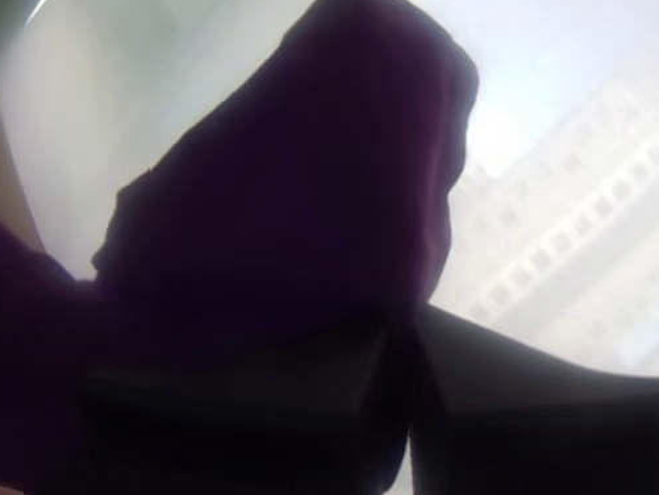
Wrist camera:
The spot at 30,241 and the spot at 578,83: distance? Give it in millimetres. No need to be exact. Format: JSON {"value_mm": 796}
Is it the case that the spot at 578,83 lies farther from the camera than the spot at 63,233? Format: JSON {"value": false}
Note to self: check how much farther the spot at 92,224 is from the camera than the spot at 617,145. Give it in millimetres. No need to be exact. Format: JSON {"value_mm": 312}
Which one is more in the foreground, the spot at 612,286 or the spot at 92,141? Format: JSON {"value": "spot at 612,286"}
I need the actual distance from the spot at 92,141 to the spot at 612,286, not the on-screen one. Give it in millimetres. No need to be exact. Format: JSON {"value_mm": 920}
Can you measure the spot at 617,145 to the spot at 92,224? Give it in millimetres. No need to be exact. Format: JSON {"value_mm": 897}
